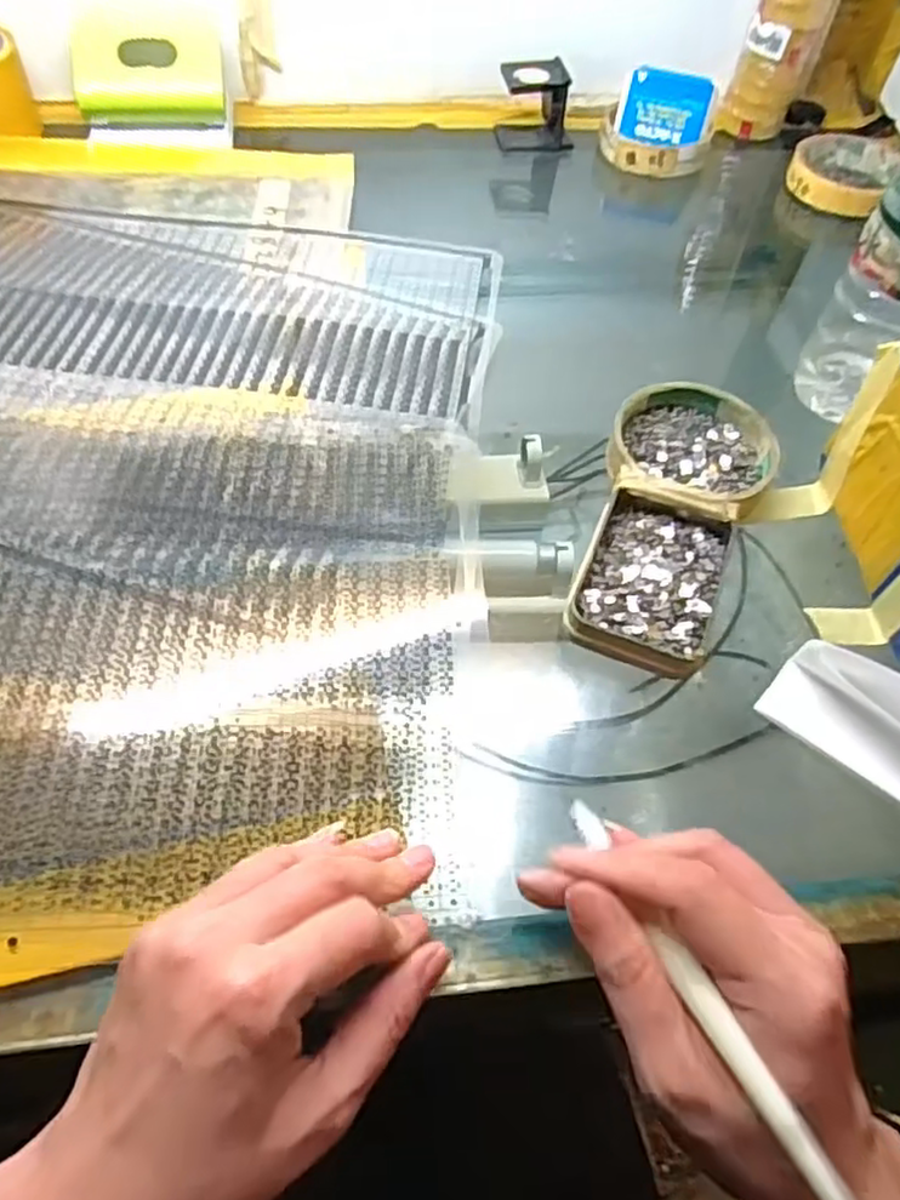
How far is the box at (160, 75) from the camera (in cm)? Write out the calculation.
Edge pixels: (71, 73), (225, 73)
Actual span ≈ 10.7 cm
Span in the image = 225 - 71 = 154 px
Focal length ≈ 790 px
Distance = focal length · actual span / span in the image = 790 · 10.7 / 154 = 54.9 cm
